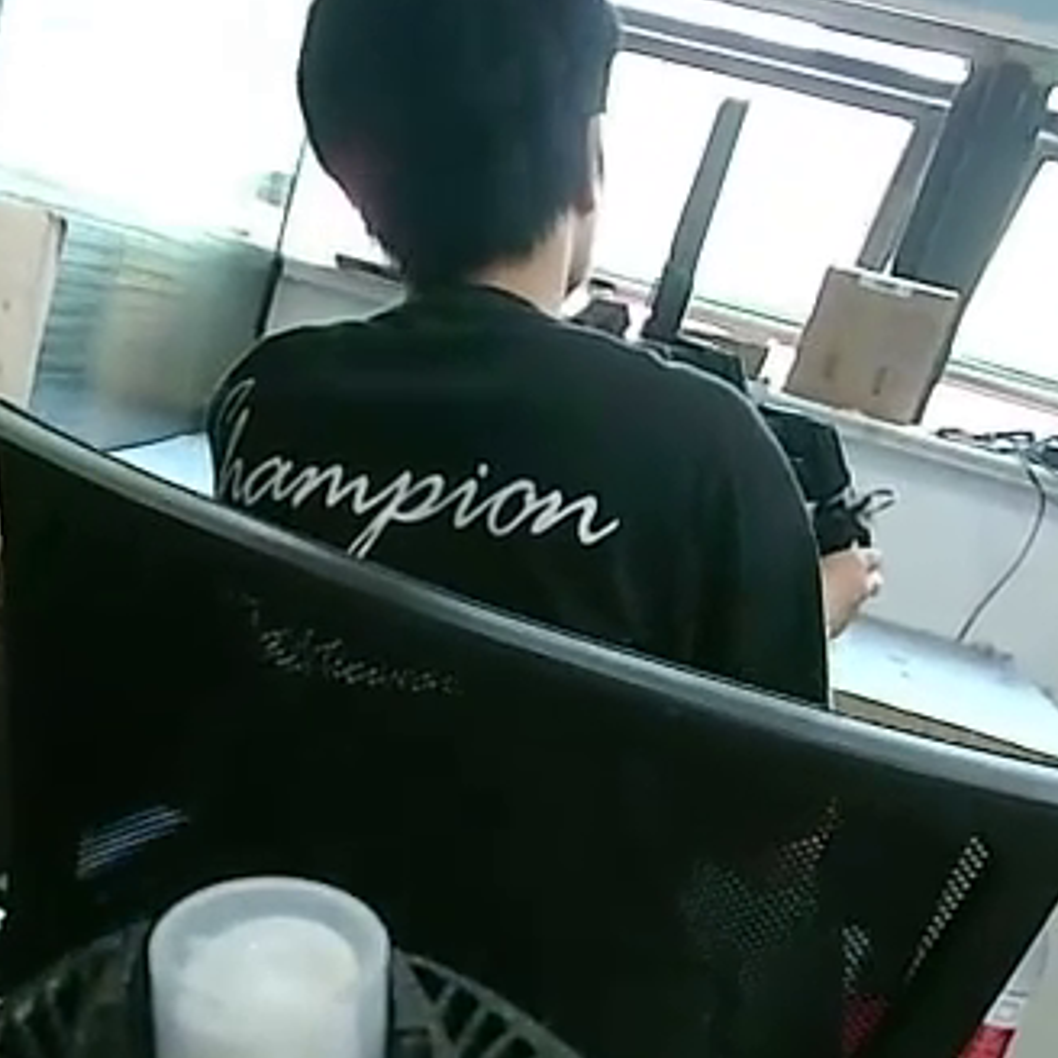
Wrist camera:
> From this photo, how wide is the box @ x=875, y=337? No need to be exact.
18 cm
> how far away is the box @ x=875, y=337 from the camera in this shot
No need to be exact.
About 198 cm from the camera.
